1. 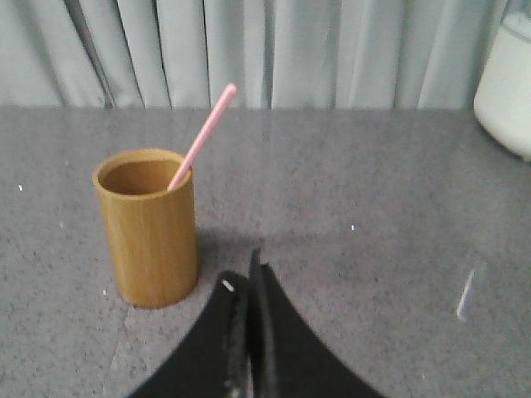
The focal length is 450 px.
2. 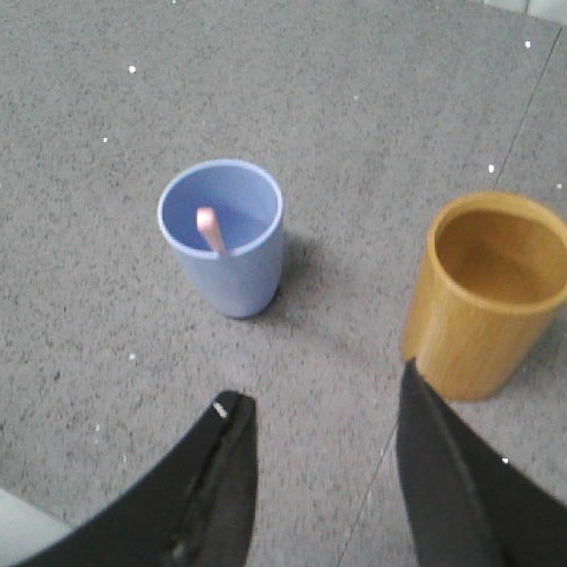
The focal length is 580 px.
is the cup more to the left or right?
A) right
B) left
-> A
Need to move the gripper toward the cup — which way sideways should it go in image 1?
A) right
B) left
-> B
